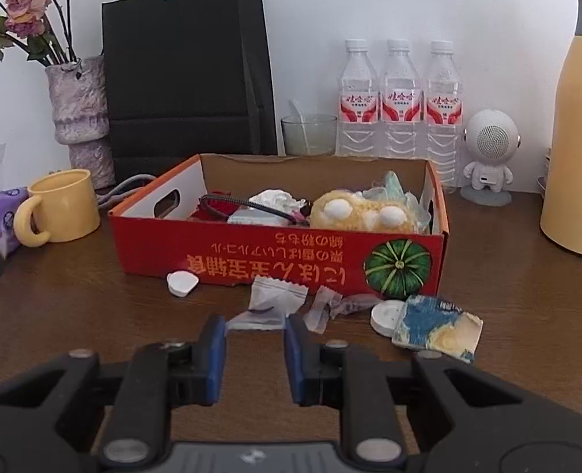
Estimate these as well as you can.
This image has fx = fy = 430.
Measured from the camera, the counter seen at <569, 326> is 31.7 cm away.
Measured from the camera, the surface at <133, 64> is 58.9 cm away.
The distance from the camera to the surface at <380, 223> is 38.3 cm.
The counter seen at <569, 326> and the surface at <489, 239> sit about 17.8 cm from each other.
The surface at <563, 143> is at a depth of 42.2 cm.
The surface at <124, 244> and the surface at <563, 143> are 50.7 cm apart.
